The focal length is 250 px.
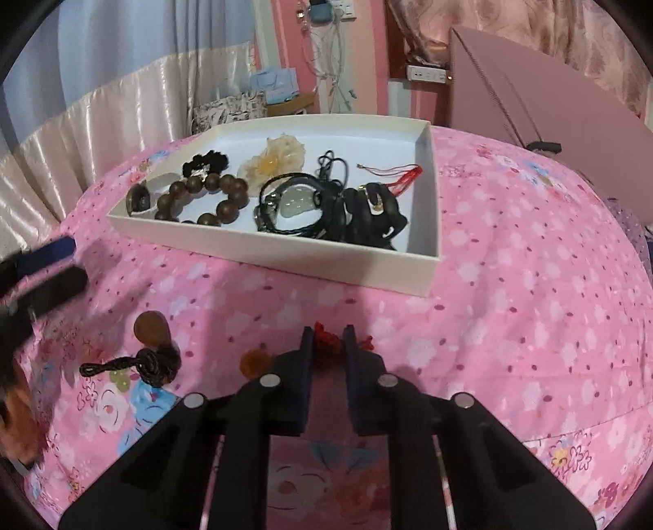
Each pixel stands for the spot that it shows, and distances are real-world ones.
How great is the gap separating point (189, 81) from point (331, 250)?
77.8 cm

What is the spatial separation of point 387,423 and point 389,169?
0.232 m

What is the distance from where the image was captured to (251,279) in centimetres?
16.0

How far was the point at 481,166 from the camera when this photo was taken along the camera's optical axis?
0.220 metres

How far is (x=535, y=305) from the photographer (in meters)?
0.118

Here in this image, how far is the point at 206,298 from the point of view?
153 millimetres

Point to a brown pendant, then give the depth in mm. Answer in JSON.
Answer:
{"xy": [152, 326], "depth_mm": 132}

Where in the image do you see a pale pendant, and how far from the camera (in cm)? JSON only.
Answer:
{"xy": [298, 202], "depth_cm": 19.6}

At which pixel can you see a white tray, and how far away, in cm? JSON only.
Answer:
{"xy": [310, 255], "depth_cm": 13.9}

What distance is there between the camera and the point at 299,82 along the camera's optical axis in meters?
0.828

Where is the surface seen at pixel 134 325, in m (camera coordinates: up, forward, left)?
(-0.040, 0.135, 0.135)

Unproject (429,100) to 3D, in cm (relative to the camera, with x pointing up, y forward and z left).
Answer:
(64.6, 75.1, -39.6)

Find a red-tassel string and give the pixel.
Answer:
[398,173]

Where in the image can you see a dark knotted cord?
(141, 365)

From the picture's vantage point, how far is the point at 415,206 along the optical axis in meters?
0.192

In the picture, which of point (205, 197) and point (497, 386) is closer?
point (497, 386)

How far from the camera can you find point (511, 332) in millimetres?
111

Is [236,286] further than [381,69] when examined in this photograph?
No

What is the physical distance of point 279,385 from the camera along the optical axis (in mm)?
74

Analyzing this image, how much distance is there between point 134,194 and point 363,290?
259 millimetres

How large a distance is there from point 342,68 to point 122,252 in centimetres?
97.2

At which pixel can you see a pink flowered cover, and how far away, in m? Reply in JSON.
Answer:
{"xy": [531, 285], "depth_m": 0.127}

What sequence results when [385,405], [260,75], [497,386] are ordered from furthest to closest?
[260,75], [497,386], [385,405]
